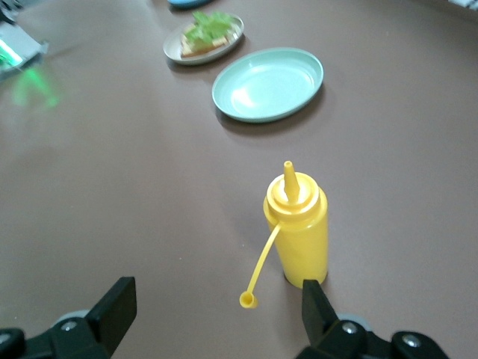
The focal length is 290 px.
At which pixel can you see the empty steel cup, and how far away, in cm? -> Can't see any empty steel cup.
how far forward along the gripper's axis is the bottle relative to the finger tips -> Around 4.3 cm.
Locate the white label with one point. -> Not visible.
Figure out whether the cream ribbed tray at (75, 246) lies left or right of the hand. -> Not in the image.
